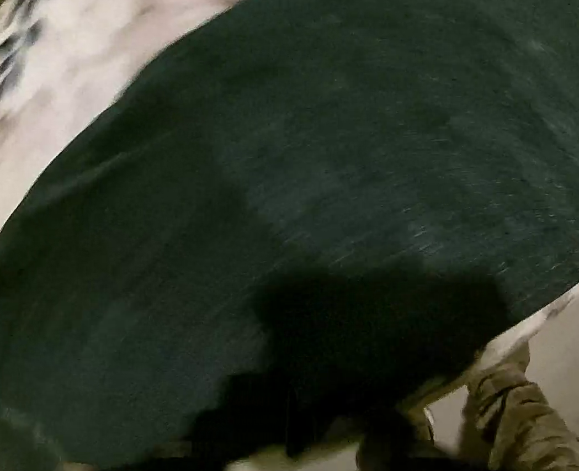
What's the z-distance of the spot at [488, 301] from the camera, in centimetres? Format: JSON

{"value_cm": 9.2}

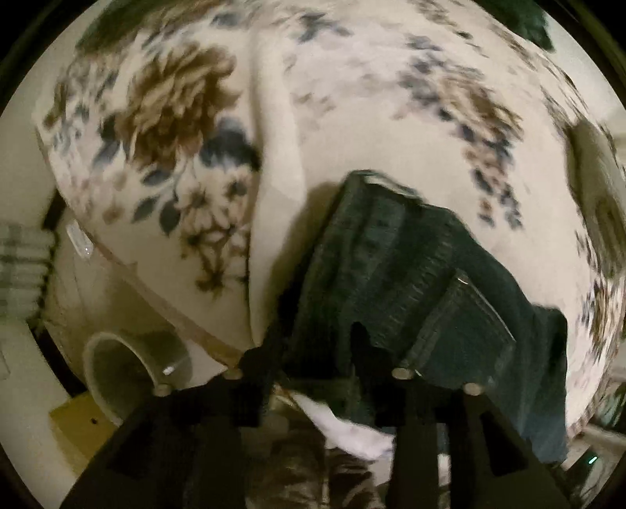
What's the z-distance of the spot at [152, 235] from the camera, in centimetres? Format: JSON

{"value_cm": 15.1}

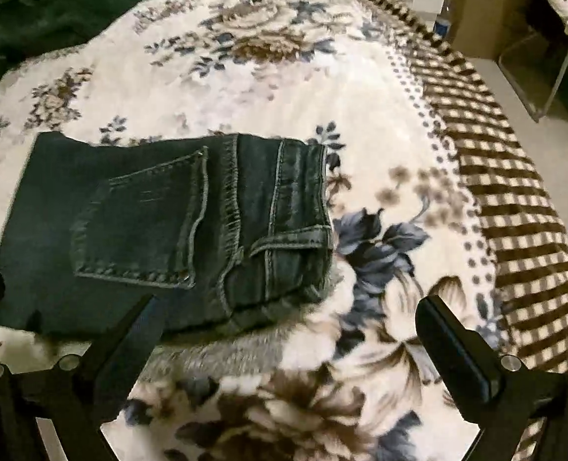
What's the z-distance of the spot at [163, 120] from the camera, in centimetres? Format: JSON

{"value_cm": 33.7}

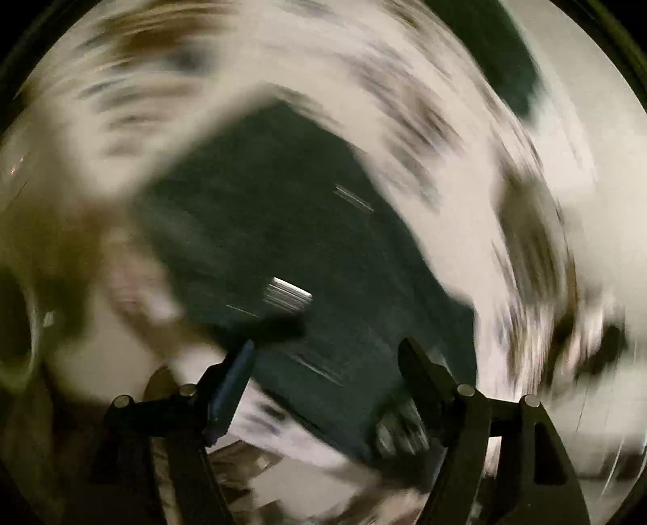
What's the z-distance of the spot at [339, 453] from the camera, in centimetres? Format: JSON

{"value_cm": 19.5}

